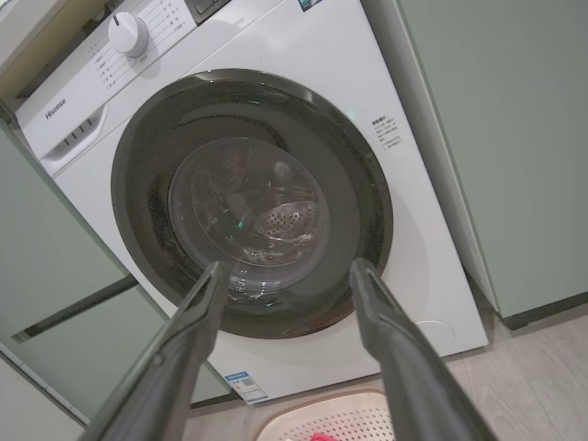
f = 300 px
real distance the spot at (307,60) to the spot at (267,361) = 624mm
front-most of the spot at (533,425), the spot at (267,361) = the spot at (533,425)
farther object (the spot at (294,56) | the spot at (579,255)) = the spot at (579,255)
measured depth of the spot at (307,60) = 414mm
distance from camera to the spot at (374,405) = 517mm
